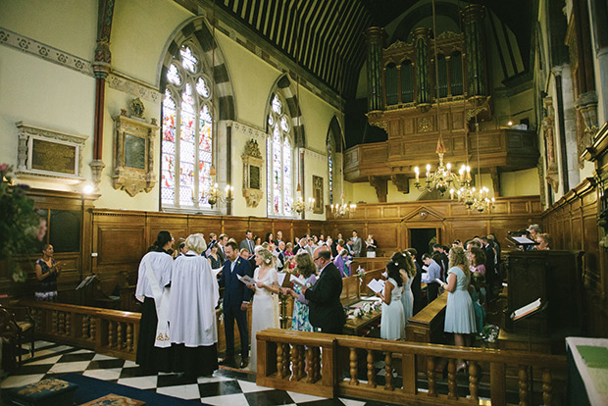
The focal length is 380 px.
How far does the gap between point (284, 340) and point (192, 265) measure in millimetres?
1302

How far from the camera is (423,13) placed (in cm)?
1861

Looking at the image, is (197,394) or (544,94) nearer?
(197,394)

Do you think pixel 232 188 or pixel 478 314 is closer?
pixel 478 314

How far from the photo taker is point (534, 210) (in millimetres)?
13953

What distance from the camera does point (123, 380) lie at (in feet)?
12.9

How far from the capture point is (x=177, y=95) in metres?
11.0

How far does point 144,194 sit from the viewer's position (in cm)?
923

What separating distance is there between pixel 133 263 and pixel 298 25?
35.5 feet

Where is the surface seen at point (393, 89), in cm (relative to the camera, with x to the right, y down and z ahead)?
(383, -484, 1642)

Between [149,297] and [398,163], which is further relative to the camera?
[398,163]

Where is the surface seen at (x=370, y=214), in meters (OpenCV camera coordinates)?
(2.89, 0.49, 16.77)

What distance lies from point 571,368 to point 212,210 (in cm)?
1021

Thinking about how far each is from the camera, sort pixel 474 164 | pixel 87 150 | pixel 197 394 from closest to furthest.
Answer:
1. pixel 197 394
2. pixel 87 150
3. pixel 474 164

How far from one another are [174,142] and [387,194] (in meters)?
11.6

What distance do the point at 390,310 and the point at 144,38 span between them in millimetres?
8660

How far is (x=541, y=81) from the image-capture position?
35.7ft

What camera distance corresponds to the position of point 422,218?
15.8 metres

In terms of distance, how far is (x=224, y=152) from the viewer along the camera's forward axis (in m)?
12.1

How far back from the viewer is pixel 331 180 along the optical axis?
19188 mm

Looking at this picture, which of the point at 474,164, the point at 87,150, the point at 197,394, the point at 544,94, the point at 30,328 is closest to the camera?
the point at 197,394

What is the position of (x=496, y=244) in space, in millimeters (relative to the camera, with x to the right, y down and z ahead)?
(4661, 1008, 9305)

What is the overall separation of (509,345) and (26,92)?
869 cm
